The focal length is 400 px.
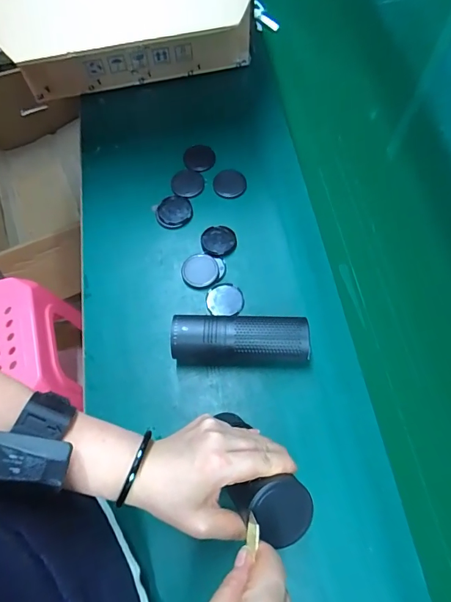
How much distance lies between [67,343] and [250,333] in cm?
95.6

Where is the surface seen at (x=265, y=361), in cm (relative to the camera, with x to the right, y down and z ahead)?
(4.9, 7.4, 48.9)

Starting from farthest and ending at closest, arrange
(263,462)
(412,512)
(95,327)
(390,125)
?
(390,125)
(412,512)
(95,327)
(263,462)

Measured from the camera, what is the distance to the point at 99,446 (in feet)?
1.016

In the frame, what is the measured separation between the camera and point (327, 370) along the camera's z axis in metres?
0.537

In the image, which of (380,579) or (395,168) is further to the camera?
(395,168)

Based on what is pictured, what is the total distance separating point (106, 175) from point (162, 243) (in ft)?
0.544

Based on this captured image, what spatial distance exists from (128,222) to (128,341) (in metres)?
0.190

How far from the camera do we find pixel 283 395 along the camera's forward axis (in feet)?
1.677

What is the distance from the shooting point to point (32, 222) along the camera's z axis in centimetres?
139.1

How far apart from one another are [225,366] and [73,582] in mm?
277

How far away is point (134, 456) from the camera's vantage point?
1.035 feet

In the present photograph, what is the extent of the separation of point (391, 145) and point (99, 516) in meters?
1.561

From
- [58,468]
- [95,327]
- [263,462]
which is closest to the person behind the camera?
[58,468]

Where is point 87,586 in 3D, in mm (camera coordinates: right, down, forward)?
(-98, 202, 282)

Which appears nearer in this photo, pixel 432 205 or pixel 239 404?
pixel 239 404

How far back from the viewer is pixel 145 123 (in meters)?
0.689

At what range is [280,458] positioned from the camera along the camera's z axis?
31.9 centimetres

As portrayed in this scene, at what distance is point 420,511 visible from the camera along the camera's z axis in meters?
0.895

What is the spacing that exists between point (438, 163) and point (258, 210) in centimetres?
119.3

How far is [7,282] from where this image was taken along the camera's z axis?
2.853 ft

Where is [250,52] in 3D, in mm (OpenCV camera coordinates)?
(46, -450, 725)

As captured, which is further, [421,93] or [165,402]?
[421,93]
